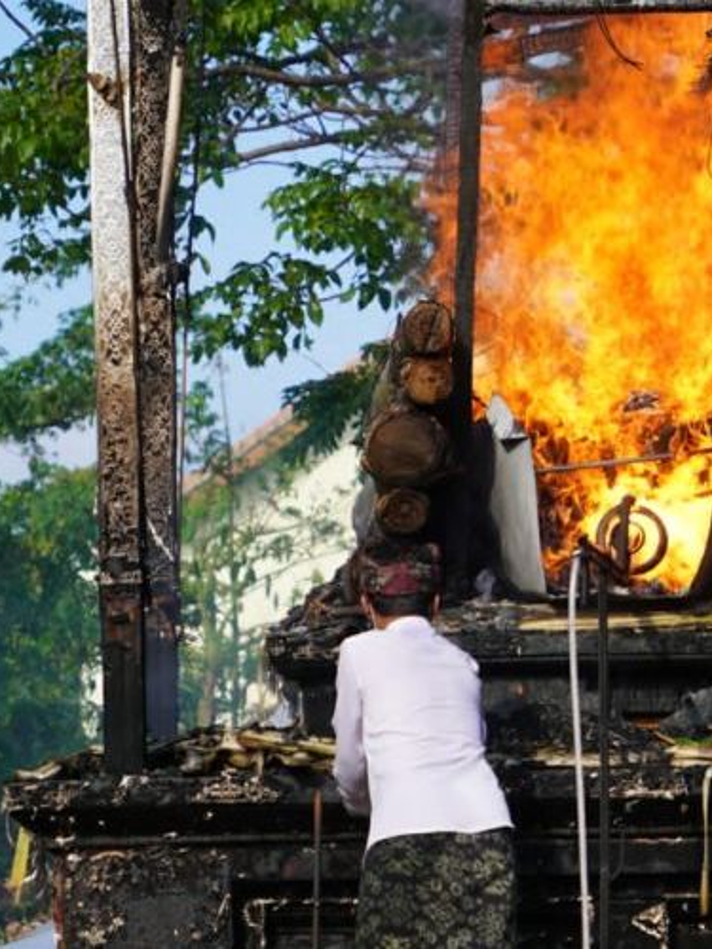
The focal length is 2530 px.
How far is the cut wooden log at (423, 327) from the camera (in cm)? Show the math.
Edge pixels: (397, 329), (453, 329)
Actual size ≈ 23.6 cm
Apparent size = 453 - 397 = 56 px
Depth = focal length × actual size / apparent size = 2530 × 23.6 / 56 = 1066.2 cm
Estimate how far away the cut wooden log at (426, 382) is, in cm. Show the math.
Edge pixels: (400, 380), (452, 380)
Actual size ≈ 22.2 cm
Apparent size = 452 - 400 = 52 px
Depth = focal length × actual size / apparent size = 2530 × 22.2 / 52 = 1080.1 cm
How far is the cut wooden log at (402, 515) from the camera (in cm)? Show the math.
Edge pixels: (374, 513), (429, 513)
Actual size ≈ 23.0 cm
Apparent size = 429 - 374 = 55 px
Depth = focal length × actual size / apparent size = 2530 × 23.0 / 55 = 1058.0 cm
